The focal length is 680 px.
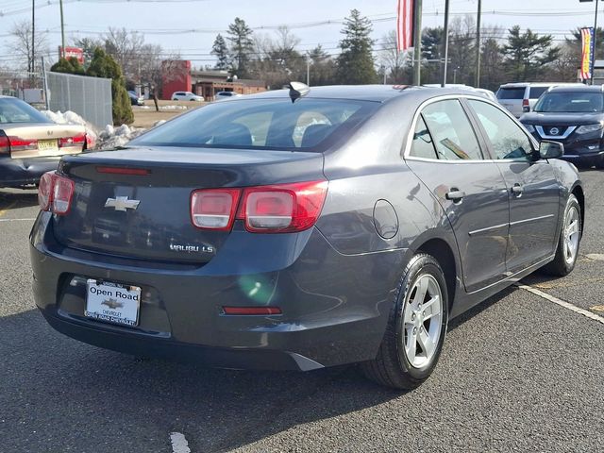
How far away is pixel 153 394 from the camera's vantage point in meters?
3.46

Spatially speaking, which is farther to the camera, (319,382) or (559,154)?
(559,154)

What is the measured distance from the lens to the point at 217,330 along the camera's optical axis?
2.89 m

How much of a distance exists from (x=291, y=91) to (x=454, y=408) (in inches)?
81.3

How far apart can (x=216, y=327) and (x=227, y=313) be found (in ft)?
0.27

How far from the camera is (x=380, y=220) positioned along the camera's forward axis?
314cm

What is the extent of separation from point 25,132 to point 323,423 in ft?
23.9

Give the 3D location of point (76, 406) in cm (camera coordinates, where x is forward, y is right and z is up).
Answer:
(331, -110, -88)

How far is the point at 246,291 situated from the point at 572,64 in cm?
7432

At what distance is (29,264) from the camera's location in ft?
19.8

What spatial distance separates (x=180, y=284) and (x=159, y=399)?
2.74 ft

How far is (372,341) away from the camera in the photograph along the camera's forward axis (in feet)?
10.4

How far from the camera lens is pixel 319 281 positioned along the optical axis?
2.91 metres

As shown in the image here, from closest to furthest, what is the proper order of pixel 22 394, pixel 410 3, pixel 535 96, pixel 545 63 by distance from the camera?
pixel 22 394 → pixel 410 3 → pixel 535 96 → pixel 545 63

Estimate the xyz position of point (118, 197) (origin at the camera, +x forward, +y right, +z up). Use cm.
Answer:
(309, -84, 13)

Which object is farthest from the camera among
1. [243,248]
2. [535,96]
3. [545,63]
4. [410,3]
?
[545,63]

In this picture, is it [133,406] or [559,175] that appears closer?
[133,406]

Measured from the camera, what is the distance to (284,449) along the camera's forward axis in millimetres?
2895

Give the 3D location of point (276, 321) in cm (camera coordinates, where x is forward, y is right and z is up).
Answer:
(286, -11, -40)

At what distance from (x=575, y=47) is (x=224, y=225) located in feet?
255

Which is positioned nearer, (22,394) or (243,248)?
(243,248)

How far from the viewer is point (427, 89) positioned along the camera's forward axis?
163 inches

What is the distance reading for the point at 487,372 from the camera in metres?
3.72
